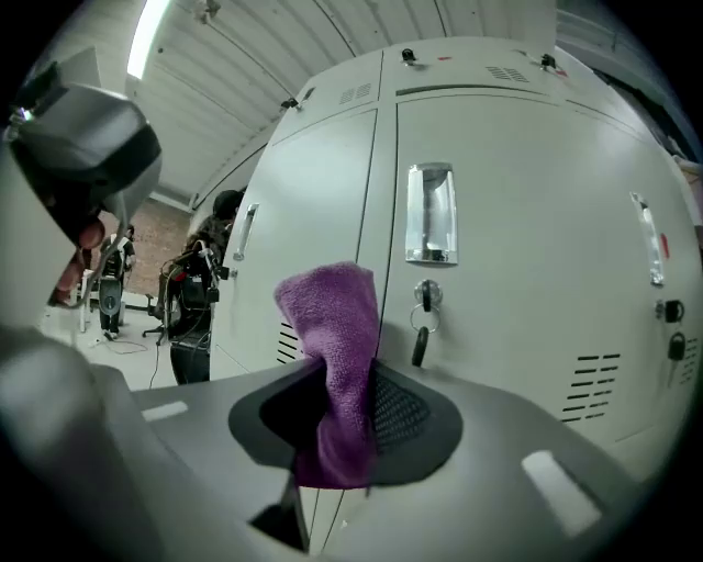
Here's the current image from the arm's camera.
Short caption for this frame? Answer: Gripper holding purple cloth near metal lockers
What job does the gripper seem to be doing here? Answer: It looks like it's wiping down the cabinet doors with a cloth.
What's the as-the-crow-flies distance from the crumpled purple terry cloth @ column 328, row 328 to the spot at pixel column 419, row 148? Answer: 0.203 m
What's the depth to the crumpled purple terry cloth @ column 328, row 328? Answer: 0.085 m
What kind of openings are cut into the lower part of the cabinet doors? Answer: rows of horizontal vent slots
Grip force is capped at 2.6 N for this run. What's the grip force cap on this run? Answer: The grip force cap is 2.6 N.
